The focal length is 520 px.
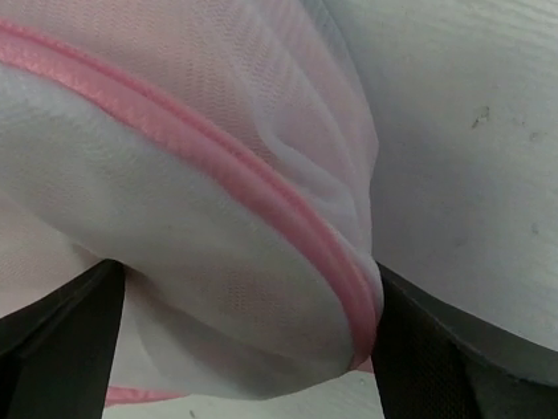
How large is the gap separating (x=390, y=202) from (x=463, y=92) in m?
0.039

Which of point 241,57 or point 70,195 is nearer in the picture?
point 70,195

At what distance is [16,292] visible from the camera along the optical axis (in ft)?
0.483

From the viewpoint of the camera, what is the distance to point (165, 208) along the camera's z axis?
0.335 feet

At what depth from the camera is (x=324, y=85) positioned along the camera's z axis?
5.67 inches

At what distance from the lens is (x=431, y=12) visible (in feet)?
0.488

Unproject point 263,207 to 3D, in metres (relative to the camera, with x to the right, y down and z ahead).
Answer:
(-0.003, 0.000, 0.101)

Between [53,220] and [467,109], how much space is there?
115mm

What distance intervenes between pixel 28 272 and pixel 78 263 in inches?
0.67

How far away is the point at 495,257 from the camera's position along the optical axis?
0.160 meters

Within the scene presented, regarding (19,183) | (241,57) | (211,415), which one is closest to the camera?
(19,183)

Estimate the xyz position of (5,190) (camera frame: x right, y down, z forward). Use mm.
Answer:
(-57, -4, 104)

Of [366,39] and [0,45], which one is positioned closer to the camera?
[0,45]

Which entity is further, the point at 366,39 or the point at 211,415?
the point at 211,415

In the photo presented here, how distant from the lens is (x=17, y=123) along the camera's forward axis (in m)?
0.090

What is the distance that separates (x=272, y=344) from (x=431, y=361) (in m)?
0.042

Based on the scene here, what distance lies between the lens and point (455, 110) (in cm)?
15.3

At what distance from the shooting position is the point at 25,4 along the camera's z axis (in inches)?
4.57

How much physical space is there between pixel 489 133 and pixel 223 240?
8.9 cm

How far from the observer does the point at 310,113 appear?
0.132 m

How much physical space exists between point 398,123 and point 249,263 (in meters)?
0.074

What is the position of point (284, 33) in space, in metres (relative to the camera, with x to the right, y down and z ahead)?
(0.001, -0.047, 0.139)

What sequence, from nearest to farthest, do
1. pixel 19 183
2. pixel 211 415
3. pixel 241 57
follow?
pixel 19 183
pixel 241 57
pixel 211 415
